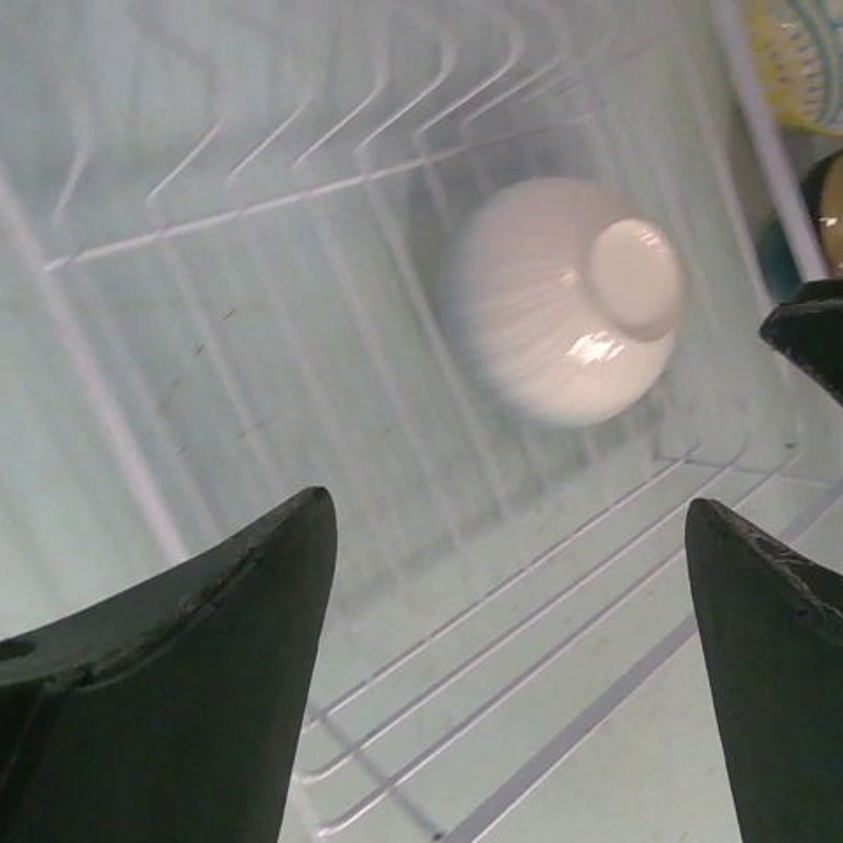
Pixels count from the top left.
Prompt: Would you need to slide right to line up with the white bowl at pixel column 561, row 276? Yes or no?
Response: yes

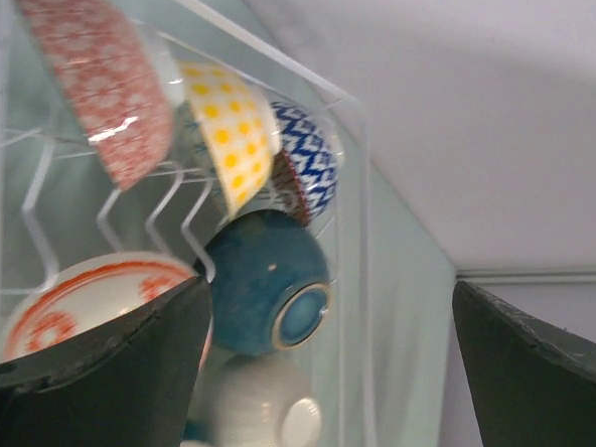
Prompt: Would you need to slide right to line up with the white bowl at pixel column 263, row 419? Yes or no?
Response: no

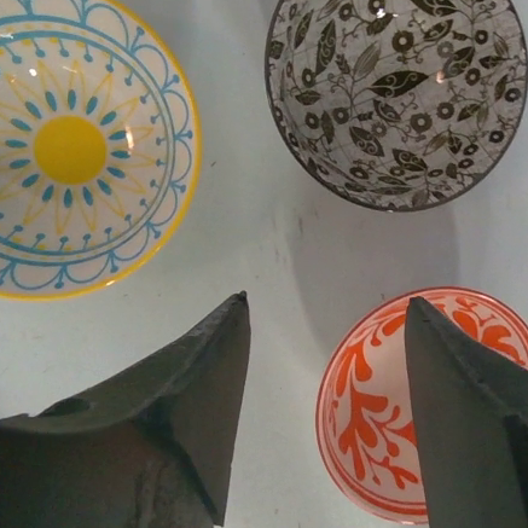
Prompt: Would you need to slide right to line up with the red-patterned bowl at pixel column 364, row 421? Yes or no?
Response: yes

